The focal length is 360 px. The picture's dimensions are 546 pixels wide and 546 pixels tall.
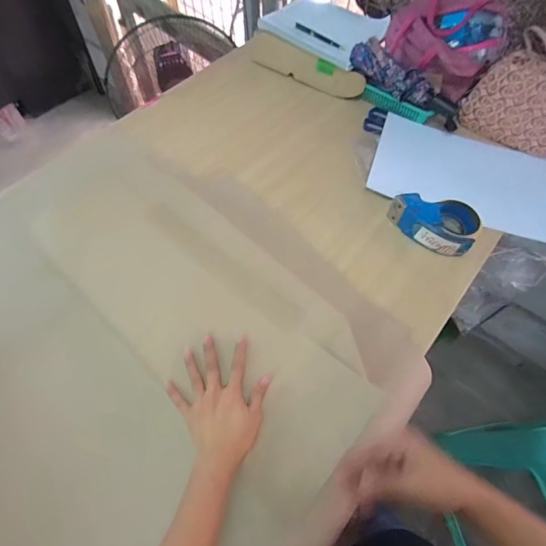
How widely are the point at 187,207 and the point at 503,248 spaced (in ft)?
3.105

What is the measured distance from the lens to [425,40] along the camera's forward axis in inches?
33.46

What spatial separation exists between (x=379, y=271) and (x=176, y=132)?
605mm

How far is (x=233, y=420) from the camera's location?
18.09 inches

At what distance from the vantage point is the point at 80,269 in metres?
0.566

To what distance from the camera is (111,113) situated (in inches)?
92.06

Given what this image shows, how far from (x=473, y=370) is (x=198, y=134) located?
1.530 metres

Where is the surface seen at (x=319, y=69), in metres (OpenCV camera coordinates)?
(0.121, -0.533, 0.951)

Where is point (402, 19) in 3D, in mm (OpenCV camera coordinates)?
(321, -628, 903)

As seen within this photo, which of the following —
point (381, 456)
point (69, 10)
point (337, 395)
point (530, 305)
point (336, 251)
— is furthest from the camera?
point (69, 10)

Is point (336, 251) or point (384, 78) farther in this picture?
point (384, 78)

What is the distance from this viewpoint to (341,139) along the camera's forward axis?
0.888 m

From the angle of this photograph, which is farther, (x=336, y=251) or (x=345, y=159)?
(x=345, y=159)

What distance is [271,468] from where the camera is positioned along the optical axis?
1.586 ft

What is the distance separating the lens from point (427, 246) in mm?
709

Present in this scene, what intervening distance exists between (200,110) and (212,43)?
0.868 meters

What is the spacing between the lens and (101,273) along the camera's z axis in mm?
568

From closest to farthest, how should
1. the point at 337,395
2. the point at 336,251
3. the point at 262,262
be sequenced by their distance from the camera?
1. the point at 337,395
2. the point at 262,262
3. the point at 336,251

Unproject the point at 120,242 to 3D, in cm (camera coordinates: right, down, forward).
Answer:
(-25.1, -5.0, 60.0)

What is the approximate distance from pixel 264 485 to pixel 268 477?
0.44 inches

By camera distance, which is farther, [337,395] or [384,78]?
[384,78]

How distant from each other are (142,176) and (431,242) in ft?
1.861

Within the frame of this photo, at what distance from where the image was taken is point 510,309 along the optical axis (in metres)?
1.429
